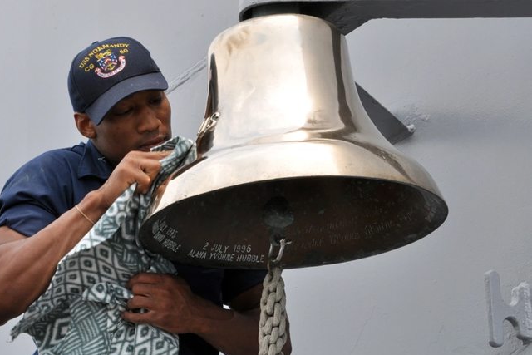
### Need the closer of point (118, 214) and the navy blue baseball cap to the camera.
Point (118, 214).

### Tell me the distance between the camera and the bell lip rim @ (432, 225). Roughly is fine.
About 7 feet.

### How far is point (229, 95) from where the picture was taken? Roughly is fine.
About 7 feet.

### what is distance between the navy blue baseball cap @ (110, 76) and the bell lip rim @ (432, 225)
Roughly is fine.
About 3 feet.

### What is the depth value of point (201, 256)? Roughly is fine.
About 8 feet.

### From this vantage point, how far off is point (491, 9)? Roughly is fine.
About 8 feet.

